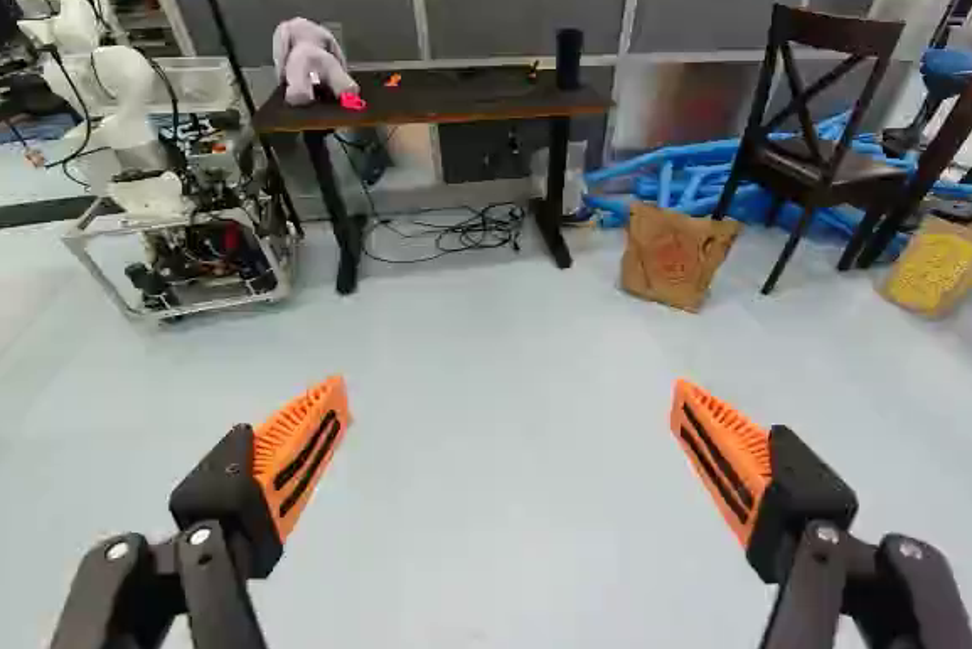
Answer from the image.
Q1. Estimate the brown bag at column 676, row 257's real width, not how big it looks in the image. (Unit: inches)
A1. 12.7 inches

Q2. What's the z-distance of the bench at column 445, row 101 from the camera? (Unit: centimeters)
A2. 125.9 centimeters

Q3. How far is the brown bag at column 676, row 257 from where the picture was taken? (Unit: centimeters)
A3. 144.3 centimeters

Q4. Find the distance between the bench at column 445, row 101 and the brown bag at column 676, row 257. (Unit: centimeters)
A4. 93.5 centimeters

